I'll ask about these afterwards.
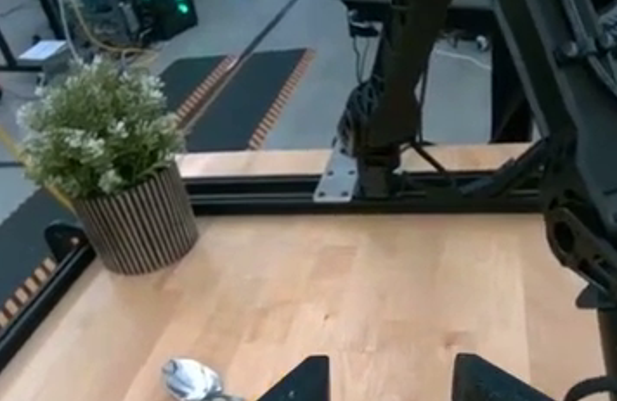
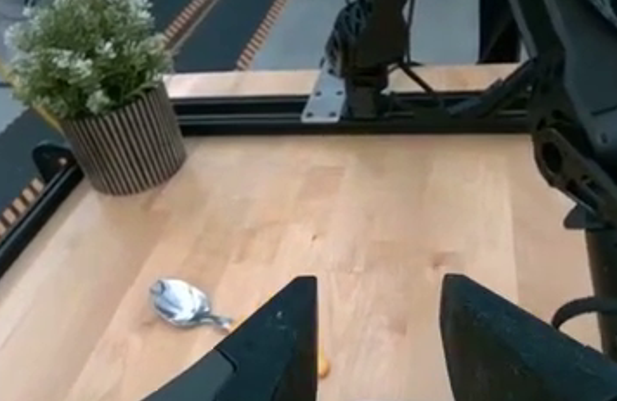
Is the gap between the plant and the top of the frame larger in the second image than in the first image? No.
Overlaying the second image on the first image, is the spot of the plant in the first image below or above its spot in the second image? Below.
